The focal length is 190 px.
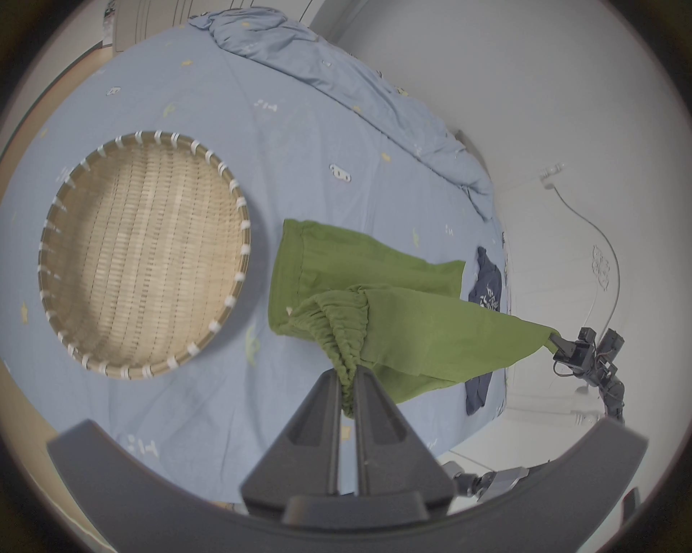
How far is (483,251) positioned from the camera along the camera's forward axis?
2.180 feet

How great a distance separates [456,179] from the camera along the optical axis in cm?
64.9

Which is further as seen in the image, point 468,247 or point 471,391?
point 468,247

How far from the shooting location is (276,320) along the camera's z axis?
22.9 cm

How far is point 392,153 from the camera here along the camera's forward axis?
477 millimetres

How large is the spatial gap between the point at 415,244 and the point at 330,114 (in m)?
0.397

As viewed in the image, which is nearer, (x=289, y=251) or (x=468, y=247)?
(x=289, y=251)

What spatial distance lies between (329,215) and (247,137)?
0.214 m

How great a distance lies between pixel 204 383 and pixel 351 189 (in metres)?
0.414

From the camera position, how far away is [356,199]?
0.364 meters

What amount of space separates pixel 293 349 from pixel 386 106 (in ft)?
2.330

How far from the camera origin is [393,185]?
17.40 inches

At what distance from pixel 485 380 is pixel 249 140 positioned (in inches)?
38.59

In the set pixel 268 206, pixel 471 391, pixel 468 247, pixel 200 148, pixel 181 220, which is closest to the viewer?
pixel 200 148

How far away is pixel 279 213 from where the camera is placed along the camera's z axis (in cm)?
27.5

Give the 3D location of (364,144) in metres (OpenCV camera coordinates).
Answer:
(0.049, -0.340, 0.418)

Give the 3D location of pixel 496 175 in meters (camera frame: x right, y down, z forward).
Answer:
(1.271, -0.851, 1.188)

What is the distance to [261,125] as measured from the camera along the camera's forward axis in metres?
0.279

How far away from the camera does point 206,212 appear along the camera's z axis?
209 mm

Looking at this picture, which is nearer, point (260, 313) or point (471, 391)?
point (260, 313)

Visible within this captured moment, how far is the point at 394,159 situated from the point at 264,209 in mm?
412

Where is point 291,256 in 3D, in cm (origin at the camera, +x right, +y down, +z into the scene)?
(-7.2, -2.7, 24.3)

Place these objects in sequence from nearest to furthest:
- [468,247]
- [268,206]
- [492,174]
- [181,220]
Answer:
[181,220] < [268,206] < [468,247] < [492,174]
